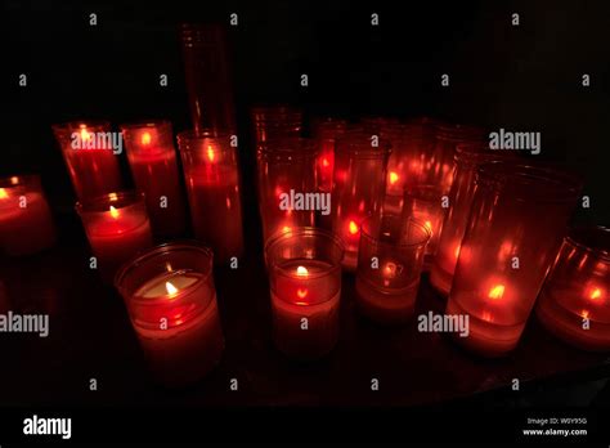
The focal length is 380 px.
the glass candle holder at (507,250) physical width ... 8 cm.
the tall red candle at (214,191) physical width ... 6 cm.
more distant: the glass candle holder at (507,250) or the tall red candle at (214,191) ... The tall red candle.
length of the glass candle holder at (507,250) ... 16 cm.
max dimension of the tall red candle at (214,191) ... 15 cm.
